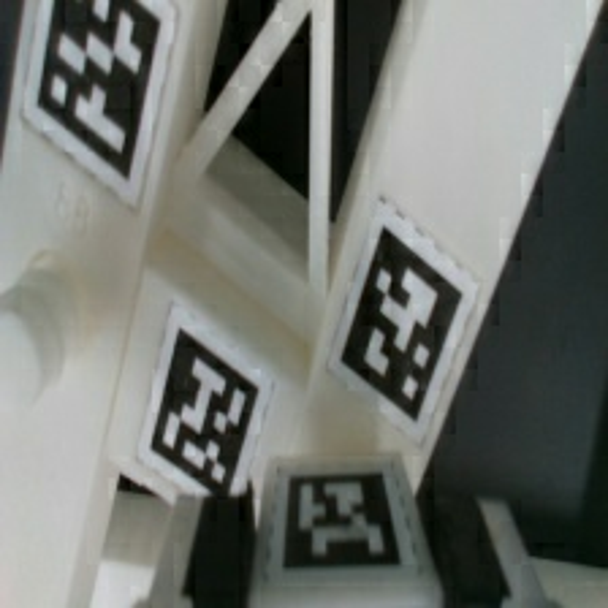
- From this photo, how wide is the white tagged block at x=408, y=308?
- 25 millimetres
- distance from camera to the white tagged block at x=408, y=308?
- 93 millimetres
